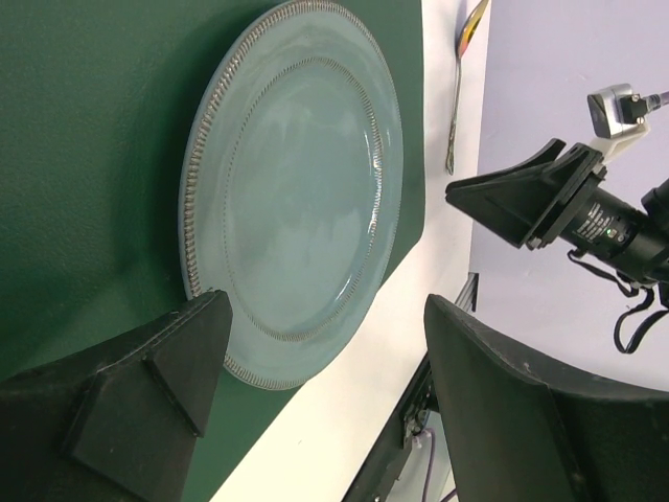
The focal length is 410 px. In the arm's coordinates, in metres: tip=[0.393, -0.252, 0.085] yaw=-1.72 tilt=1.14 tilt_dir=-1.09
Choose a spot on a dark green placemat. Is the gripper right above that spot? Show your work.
Dark green placemat: at (106, 77)
Going straight down, the gripper lands at: (209, 269)
Error right in the picture ≈ -0.026 m
Error up in the picture ≈ 0.076 m
Picture right, in the arm's axes = (cos(yaw), sin(yaw)) = (cos(-1.72), sin(-1.72)) = (-0.149, -0.989)
Picture up, in the arm's axes = (-sin(yaw), cos(yaw)) = (0.989, -0.149)
Move = error right × picture right + error up × picture up = -0.026 × (-0.149, -0.989) + 0.076 × (0.989, -0.149) = (0.079, 0.014) m
New position = tip + move = (0.393, -0.252) + (0.079, 0.014) = (0.472, -0.238) m
Distance to move = √(0.079² + 0.014²) = 0.080 m
Lined up (within 0.02 m)? 0.080 ≥ 0.02, so no
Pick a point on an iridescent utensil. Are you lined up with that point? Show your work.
Iridescent utensil: at (473, 21)
Going straight down, the gripper lands at: (209, 269)
Error right in the picture ≈ 0.396 m
Error up in the picture ≈ 0.166 m
Picture right, in the arm's axes = (cos(yaw), sin(yaw)) = (cos(-1.72), sin(-1.72)) = (-0.149, -0.989)
Picture up, in the arm's axes = (-sin(yaw), cos(yaw)) = (0.989, -0.149)
Move = error right × picture right + error up × picture up = 0.396 × (-0.149, -0.989) + 0.166 × (0.989, -0.149) = (0.105, -0.416) m
New position = tip + move = (0.393, -0.252) + (0.105, -0.416) = (0.498, -0.668) m
Distance to move = √(0.105² + (-0.416)²) = 0.429 m
Lined up (within 0.02 m)? 0.429 ≥ 0.02, so no
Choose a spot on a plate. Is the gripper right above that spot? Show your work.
Plate: at (291, 194)
Going straight down, the gripper lands at: (209, 269)
Error right in the picture ≈ 0.071 m
Error up in the picture ≈ 0.021 m
Picture right, in the arm's axes = (cos(yaw), sin(yaw)) = (cos(-1.72), sin(-1.72)) = (-0.149, -0.989)
Picture up, in the arm's axes = (-sin(yaw), cos(yaw)) = (0.989, -0.149)
Move = error right × picture right + error up × picture up = 0.071 × (-0.149, -0.989) + 0.021 × (0.989, -0.149) = (0.010, -0.073) m
New position = tip + move = (0.393, -0.252) + (0.010, -0.073) = (0.403, -0.325) m
Distance to move = √(0.010² + (-0.073)²) = 0.074 m
Lined up (within 0.02 m)? 0.074 ≥ 0.02, so no
